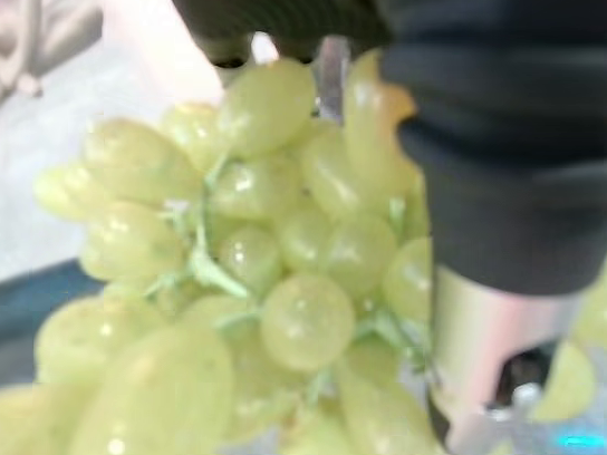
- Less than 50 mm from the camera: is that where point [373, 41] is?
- no
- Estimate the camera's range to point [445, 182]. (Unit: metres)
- That's 0.051 m.
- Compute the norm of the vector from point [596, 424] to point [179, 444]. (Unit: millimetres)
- 119 mm or so.
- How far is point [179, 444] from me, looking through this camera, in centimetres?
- 6.9 cm.
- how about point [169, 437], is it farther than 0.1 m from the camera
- no
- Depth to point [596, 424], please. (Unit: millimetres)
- 98 mm from the camera.
